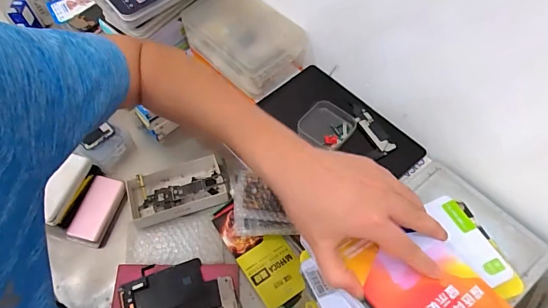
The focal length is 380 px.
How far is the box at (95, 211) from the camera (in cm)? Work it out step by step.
Edge pixels: (112, 178), (81, 242)
Real size ≈ 13.6 cm
Size in pixels = sqrt((112 - 81)^2 + (242 - 178)^2) = 71 px
Depth = focal length * real size / size in pixels = 380 * 13.6 / 71 = 72.8 cm
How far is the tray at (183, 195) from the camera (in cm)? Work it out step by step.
Edge pixels: (129, 206), (224, 178)
Real size ≈ 19.1 cm
Size in pixels = sqrt((224 - 129)^2 + (206 - 178)^2) = 99 px
Depth = focal length * real size / size in pixels = 380 * 19.1 / 99 = 73.3 cm
